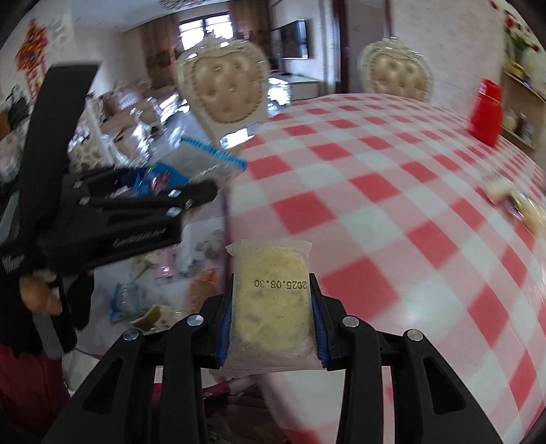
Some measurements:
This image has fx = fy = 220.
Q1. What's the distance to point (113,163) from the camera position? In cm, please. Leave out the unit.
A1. 141.1

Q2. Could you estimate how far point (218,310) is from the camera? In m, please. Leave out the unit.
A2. 0.085

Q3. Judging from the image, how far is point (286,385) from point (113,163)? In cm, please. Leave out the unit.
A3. 195.9

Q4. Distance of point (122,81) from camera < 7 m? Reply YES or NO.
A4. YES

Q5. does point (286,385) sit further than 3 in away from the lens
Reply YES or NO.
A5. YES

